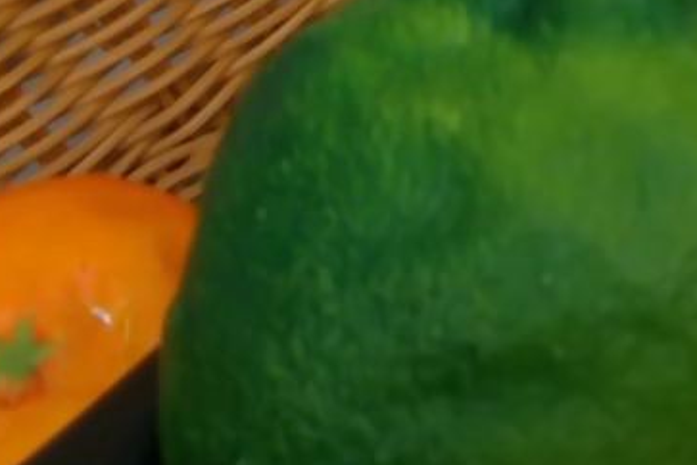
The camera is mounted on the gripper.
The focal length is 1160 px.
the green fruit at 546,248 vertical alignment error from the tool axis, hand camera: up: 0.039 metres
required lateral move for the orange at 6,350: left
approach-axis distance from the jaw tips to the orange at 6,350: 0.015 metres
